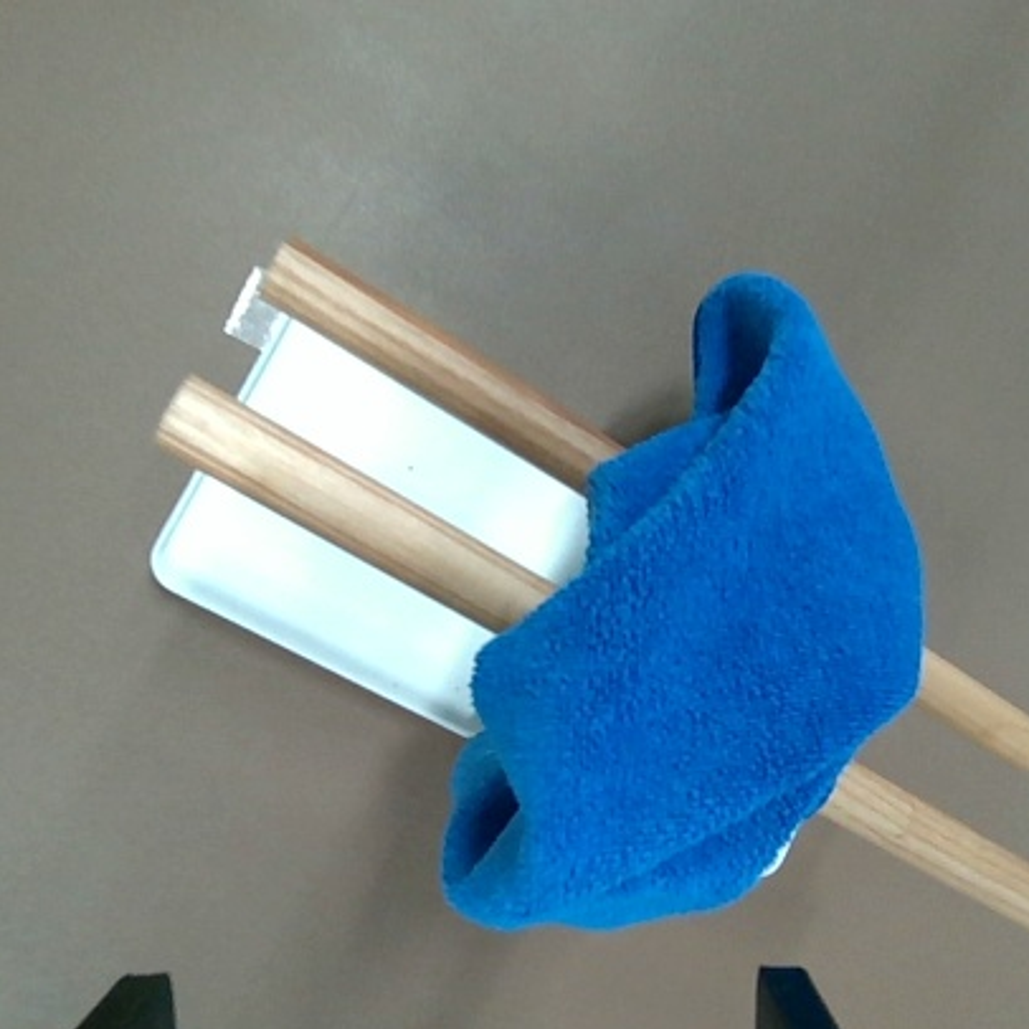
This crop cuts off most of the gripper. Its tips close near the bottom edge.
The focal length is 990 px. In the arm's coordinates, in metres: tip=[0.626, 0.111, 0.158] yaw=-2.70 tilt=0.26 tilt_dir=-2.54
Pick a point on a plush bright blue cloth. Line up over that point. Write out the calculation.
Plush bright blue cloth: pixel (680, 708)
Going straight down, the gripper lands at: (376, 788)
Error right in the image: about 0.040 m
Error up in the image: about 0.045 m
Image right, in the arm's axes = (cos(yaw), sin(yaw)) = (cos(-2.70), sin(-2.70)) = (-0.904, -0.427)
Image up, in the arm's axes = (-sin(yaw), cos(yaw)) = (0.427, -0.904)
Move = error right * image right + error up * image up = 0.040 * (-0.904, -0.427) + 0.045 * (0.427, -0.904) = (-0.017, -0.058) m
Target = tip + move = (0.626, 0.111) + (-0.017, -0.058) = (0.609, 0.053) m
Length of the move = sqrt((-0.017)^2 + (-0.058)^2) = 0.060 m
Lined up before the move (within 0.02 m)? 0.060 >= 0.02, so no
